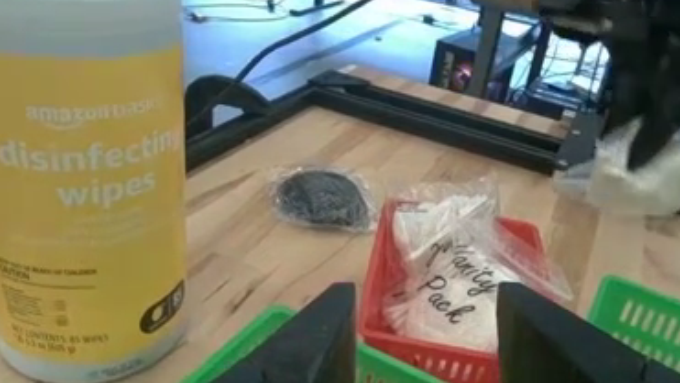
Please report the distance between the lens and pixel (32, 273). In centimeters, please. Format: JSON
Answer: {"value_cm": 29}
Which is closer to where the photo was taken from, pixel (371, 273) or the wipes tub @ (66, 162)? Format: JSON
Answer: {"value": "wipes tub @ (66, 162)"}
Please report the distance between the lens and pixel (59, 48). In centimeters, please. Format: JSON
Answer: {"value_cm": 24}
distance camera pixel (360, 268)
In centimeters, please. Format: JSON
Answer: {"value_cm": 46}
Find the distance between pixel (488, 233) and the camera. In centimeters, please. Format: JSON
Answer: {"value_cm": 41}
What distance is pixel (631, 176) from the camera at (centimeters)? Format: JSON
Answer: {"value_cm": 33}
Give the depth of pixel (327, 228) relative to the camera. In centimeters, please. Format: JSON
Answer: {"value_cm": 50}
